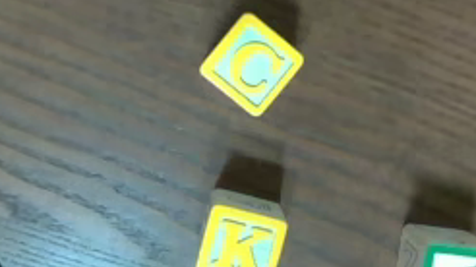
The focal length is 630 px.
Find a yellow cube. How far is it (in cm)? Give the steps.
Location: (254, 62)
Edge pixels: (227, 95), (275, 35)
Size in pixels = √((275 − 227)² + (95 − 35)²) = 77 px
True size ≈ 3.0 cm
Depth = focal length × true size ÷ size in pixels = 630 × 3.0 ÷ 77 = 24.5 cm
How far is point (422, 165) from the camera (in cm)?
27.6
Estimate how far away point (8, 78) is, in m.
0.268
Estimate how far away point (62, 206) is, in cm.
26.9
